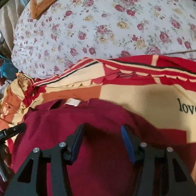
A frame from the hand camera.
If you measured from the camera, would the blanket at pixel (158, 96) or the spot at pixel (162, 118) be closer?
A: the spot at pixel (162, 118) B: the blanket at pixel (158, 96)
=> A
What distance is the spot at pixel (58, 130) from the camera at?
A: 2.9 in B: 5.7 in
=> B
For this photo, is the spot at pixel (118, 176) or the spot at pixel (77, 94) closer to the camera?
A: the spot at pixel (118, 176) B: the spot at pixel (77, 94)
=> A
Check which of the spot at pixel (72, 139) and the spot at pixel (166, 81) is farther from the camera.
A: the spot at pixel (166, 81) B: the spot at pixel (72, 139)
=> A
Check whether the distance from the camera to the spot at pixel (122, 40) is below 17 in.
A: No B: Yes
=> B
